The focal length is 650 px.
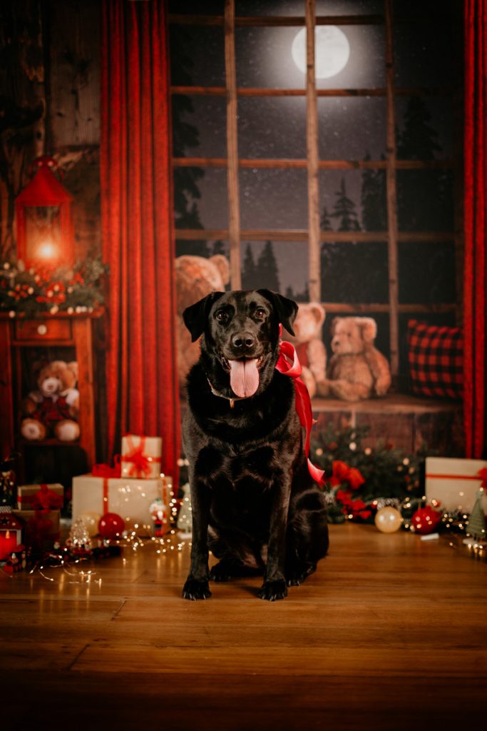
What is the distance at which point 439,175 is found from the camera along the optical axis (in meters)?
4.26

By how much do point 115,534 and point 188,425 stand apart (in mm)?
1064

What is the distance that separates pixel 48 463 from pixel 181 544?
154 cm

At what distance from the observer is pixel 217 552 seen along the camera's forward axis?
8.38ft

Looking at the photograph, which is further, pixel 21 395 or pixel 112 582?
pixel 21 395

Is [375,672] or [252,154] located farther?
[252,154]

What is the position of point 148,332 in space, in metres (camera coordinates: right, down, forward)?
(-0.61, -0.21, 4.18)

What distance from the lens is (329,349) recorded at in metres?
4.31

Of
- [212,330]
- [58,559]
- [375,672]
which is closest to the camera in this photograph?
[375,672]

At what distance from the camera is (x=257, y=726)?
4.58 ft

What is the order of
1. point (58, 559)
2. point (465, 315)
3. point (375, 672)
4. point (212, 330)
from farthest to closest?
point (465, 315) → point (58, 559) → point (212, 330) → point (375, 672)

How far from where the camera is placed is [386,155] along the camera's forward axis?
428 centimetres

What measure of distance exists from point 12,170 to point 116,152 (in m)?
0.74

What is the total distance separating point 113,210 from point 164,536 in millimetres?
2076

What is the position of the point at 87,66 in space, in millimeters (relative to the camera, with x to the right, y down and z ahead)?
(-1022, -1958, 4250)

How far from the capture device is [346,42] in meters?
4.25

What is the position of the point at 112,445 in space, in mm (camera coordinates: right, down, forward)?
(-846, 517, 4188)

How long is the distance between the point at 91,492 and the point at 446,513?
190 cm

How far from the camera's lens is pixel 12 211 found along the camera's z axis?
430cm

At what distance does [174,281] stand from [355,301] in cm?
120

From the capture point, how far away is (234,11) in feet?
13.9

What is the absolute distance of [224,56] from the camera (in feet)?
14.0
